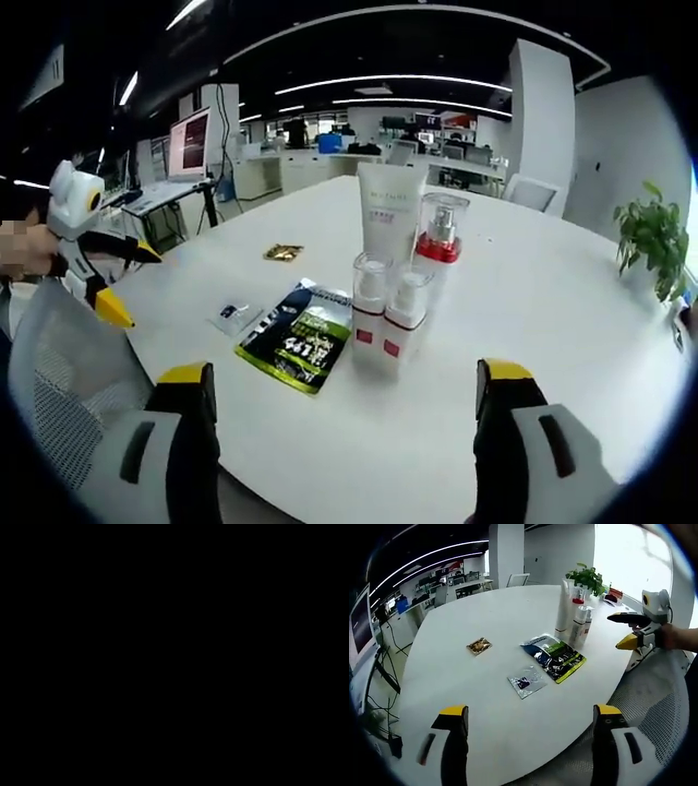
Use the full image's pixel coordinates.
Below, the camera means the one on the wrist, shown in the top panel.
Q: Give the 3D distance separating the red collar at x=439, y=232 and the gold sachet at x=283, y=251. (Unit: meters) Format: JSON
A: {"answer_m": 0.34}
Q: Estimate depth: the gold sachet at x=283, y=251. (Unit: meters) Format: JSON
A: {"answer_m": 0.45}
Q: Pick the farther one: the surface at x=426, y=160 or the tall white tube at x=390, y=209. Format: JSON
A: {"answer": "surface at x=426, y=160"}
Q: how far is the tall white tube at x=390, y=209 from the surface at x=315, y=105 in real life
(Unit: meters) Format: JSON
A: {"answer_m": 6.28}
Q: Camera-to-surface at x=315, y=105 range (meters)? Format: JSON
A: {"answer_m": 4.94}
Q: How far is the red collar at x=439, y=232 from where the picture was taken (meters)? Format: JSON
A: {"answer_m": 0.18}
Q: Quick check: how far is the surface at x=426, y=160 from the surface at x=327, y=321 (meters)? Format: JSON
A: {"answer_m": 2.53}
